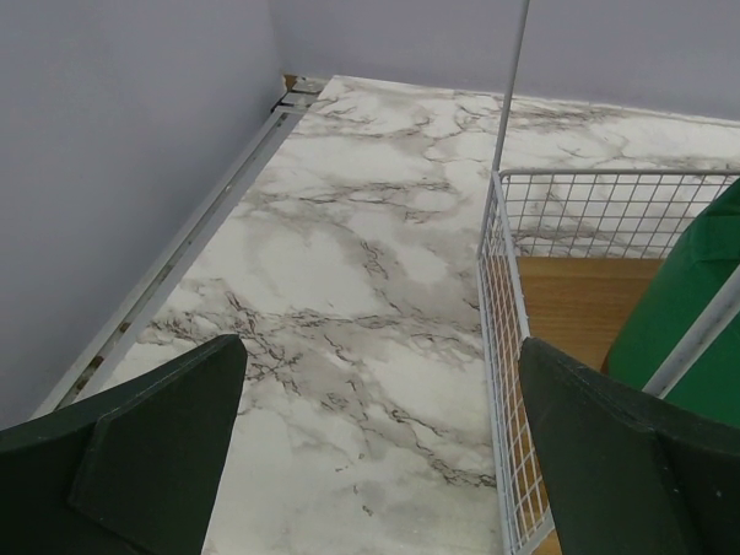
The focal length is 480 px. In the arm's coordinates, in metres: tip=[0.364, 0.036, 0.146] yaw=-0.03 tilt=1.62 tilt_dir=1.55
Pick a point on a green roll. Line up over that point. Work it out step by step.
Green roll: pixel (734, 386)
Where the gripper would land: (382, 499)
Gap right in the image ≈ 0.126 m
Gap up in the image ≈ 0.003 m
Image right, in the arm's axes = (cos(yaw), sin(yaw)) = (cos(-0.03), sin(-0.03)) = (1.000, -0.030)
Image up, in the arm's axes = (-sin(yaw), cos(yaw)) = (0.030, 1.000)
Move = gap right × image right + gap up × image up = 0.126 × (1.000, -0.030) + 0.003 × (0.030, 1.000) = (0.126, -0.001) m
Target = tip + move = (0.364, 0.036) + (0.126, -0.001) = (0.490, 0.035) m
Length of the move = √(0.126² + (-0.001)²) = 0.126 m
Lined up before the move (within 0.02 m)? 0.126 ≥ 0.02, so no
